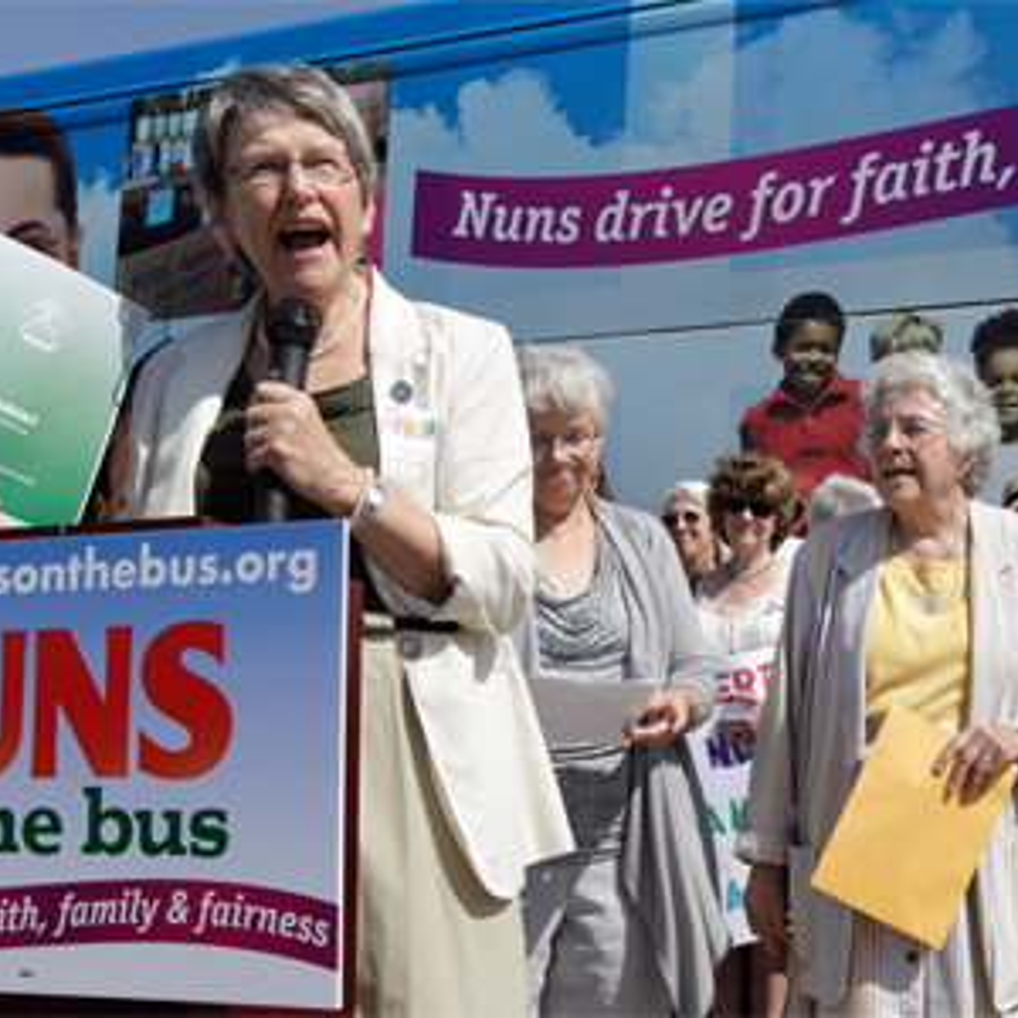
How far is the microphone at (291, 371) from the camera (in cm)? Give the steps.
Edges: (294, 298), (280, 522)
Physical span across the line of sight ~ 27.8 cm
Apparent span = sqrt((294 - 280)**2 + (522 - 298)**2) = 224 px
Focal length ~ 1550 px
Distance = focal length * physical span / apparent span = 1550 * 27.8 / 224 = 192.4 cm
